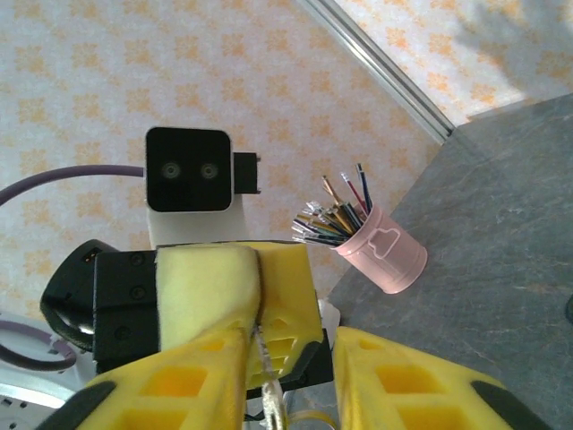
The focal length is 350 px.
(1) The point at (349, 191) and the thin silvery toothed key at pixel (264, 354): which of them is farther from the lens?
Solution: point at (349, 191)
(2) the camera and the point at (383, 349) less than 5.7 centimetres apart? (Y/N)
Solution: N
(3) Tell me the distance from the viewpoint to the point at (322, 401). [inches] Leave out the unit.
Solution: 18.7
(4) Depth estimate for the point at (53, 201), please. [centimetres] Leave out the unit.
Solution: 65.5
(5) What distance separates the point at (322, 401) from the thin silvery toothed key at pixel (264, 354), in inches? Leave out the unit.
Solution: 17.2
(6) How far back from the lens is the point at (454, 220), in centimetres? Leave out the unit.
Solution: 51.9
